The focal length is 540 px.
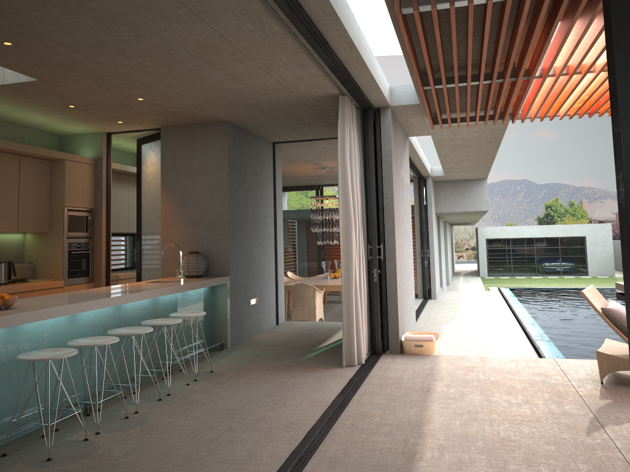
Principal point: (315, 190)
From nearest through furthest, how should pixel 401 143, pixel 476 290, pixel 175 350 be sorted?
pixel 175 350 → pixel 401 143 → pixel 476 290

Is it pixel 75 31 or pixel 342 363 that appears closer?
pixel 75 31

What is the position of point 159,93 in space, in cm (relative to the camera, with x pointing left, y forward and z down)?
(167, 581, -104)

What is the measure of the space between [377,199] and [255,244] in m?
2.15

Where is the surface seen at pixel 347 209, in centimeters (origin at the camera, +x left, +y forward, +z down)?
(-35, 592, 21)

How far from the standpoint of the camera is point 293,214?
1635 cm

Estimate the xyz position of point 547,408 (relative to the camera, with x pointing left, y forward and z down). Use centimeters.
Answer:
(-182, 427, 171)

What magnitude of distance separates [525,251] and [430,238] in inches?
702

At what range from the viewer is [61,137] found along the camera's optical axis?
25.9 feet

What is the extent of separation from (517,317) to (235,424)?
836cm

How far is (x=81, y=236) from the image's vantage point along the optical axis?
7372mm

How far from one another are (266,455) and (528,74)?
3.91 m

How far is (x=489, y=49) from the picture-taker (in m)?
4.71

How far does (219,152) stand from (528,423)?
4.85 meters

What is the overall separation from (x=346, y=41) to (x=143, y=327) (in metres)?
3.00

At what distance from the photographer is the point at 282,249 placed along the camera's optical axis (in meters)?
9.10

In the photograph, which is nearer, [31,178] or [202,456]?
[202,456]

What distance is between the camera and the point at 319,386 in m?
4.99

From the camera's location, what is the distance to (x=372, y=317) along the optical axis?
255 inches

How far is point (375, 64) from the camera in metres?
5.59

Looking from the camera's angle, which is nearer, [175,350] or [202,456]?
[202,456]

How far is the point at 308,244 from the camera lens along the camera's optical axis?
16137 mm

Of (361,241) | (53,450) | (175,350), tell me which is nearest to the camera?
(53,450)
